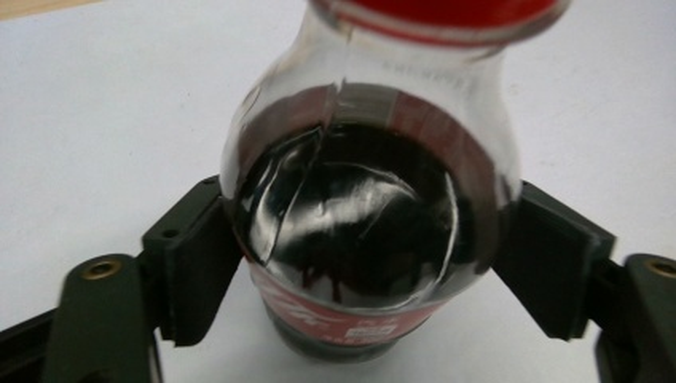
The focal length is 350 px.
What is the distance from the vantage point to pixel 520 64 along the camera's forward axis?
0.844 ft

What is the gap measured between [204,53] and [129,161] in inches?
3.87

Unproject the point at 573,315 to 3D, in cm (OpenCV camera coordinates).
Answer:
(5.0, 2.6, 7.3)

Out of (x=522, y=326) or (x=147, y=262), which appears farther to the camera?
(x=522, y=326)

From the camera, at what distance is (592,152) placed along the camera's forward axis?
21.7cm

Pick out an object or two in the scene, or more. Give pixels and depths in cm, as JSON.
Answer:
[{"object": "cola bottle", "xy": [370, 216], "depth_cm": 6.6}]

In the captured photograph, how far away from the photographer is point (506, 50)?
10.44 inches

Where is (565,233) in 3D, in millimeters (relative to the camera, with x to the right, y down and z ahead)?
(51, 9, 77)

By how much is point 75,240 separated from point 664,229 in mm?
309

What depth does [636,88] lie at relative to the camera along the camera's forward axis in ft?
0.83

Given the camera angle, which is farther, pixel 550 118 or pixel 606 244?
pixel 550 118

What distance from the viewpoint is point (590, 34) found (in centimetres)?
28.4

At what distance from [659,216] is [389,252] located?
8.48 inches

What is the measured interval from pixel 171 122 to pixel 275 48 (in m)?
0.09

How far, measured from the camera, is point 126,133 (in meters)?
0.20

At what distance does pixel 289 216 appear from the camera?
0.07 m

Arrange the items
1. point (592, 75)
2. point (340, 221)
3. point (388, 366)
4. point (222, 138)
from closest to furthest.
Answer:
point (340, 221)
point (388, 366)
point (222, 138)
point (592, 75)

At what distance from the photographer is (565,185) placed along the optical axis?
0.20m
